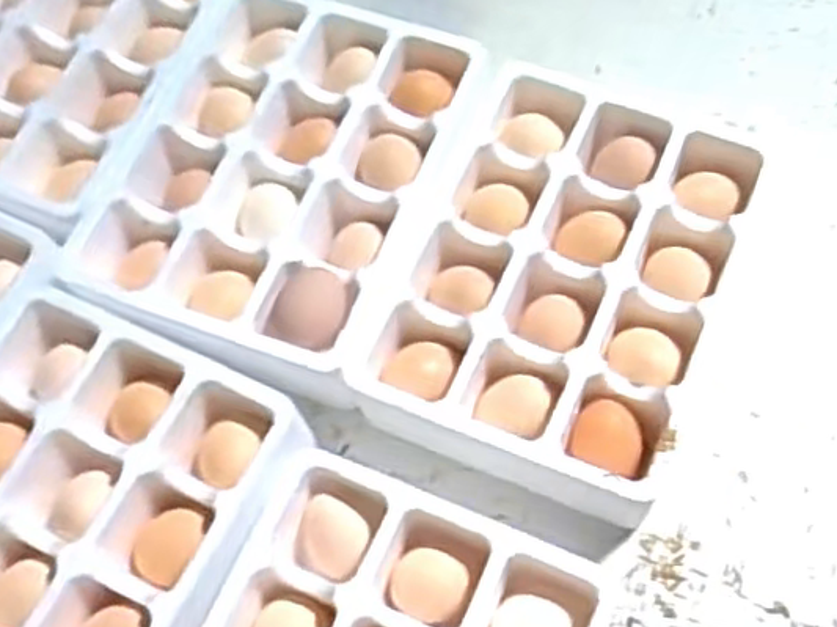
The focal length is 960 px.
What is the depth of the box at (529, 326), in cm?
58.1
